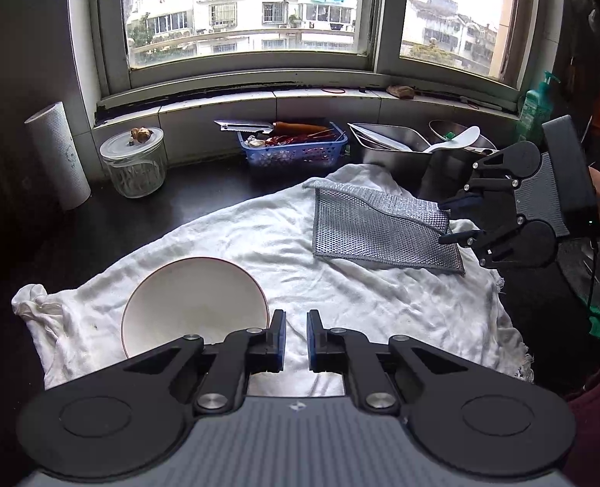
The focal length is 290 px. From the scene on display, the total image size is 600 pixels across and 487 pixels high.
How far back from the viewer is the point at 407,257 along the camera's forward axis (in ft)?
1.023

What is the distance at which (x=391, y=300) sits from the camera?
0.922 ft

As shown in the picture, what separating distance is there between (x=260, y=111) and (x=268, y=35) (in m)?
0.181

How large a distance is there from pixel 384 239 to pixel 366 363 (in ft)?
0.880

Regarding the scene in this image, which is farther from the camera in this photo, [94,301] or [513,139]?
[513,139]

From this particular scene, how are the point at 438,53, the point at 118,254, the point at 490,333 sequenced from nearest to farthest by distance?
the point at 490,333
the point at 118,254
the point at 438,53

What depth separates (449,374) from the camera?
65 mm

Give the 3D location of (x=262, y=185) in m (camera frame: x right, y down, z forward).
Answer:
(-0.056, -0.087, 0.420)

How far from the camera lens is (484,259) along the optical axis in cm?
25.3

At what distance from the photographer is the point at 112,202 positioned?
0.383 m

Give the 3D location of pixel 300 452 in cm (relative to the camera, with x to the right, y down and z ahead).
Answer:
(0.0, 3.9, 4.4)

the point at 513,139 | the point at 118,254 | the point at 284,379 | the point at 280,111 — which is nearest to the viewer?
the point at 284,379

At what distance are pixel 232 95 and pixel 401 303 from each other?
422 mm

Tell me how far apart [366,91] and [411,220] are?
0.304 m

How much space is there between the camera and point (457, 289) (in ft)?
0.952

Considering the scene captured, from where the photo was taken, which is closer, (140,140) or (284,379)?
(284,379)

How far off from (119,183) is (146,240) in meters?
0.119

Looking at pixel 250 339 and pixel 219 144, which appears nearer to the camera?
pixel 250 339

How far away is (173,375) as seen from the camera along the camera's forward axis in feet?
0.215

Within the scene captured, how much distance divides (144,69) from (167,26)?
0.097 meters

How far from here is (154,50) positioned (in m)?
0.398

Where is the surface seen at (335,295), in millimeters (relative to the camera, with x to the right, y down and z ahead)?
(35, 52, 284)

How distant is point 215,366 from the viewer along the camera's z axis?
0.241 ft
